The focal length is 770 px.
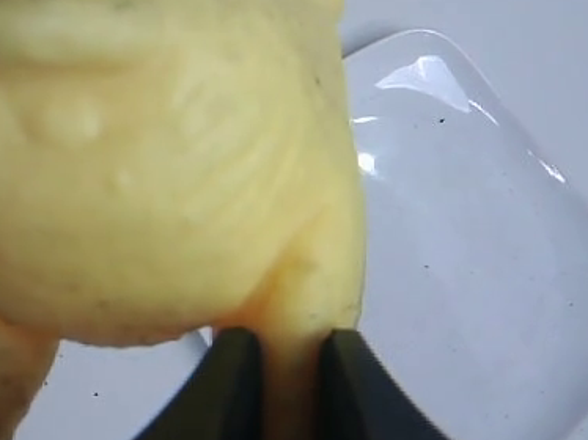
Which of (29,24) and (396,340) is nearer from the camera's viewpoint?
(29,24)

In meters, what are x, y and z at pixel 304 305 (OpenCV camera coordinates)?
(0.002, 0.013, 0.116)

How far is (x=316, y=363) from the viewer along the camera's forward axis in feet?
0.375

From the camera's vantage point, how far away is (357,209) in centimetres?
12.8

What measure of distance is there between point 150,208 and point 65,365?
0.965ft

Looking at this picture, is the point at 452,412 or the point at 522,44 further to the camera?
the point at 522,44

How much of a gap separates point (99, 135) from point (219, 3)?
0.081 feet

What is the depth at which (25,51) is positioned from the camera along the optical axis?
0.304 ft

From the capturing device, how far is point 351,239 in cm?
12.4

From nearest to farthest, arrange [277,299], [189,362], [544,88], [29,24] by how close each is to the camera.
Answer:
[29,24]
[277,299]
[189,362]
[544,88]

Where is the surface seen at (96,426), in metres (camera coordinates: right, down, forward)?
(-0.093, 0.098, 0.367)

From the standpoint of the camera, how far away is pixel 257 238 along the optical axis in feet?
0.363

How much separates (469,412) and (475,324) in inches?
1.94

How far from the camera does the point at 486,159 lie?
48.2 centimetres

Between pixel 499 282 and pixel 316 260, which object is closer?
pixel 316 260

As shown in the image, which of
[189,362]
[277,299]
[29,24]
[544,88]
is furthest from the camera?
[544,88]

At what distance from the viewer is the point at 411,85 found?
481mm

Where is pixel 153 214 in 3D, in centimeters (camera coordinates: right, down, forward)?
(-1.9, -0.1, 10.1)

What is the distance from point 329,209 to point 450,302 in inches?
13.25

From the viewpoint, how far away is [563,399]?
44.9cm

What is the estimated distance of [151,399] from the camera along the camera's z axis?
379mm

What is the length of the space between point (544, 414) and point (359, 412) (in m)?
0.386
